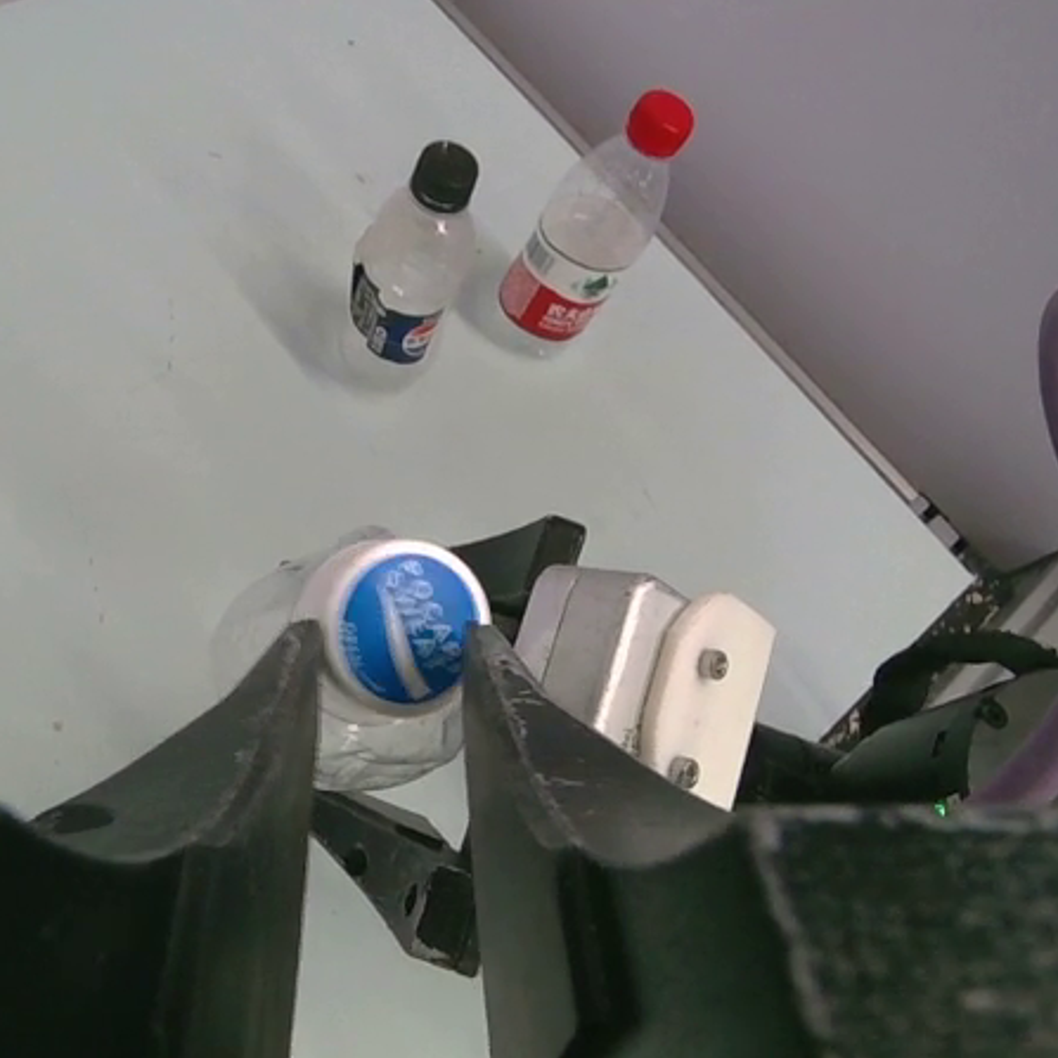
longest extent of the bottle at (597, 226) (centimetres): 16
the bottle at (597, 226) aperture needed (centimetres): 6
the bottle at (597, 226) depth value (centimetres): 51
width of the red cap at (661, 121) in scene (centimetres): 3
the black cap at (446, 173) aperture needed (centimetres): 3
